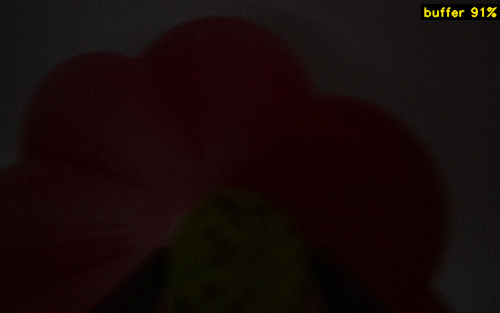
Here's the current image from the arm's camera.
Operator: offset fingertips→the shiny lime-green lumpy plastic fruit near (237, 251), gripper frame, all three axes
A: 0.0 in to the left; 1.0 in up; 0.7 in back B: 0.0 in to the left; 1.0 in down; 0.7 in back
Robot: A
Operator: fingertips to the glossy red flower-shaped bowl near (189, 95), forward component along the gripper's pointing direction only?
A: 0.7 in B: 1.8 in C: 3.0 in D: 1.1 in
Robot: B
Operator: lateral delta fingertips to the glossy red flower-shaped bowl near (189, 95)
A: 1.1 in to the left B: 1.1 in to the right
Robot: A
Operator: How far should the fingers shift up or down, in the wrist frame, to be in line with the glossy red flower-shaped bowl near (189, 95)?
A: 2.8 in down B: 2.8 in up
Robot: B
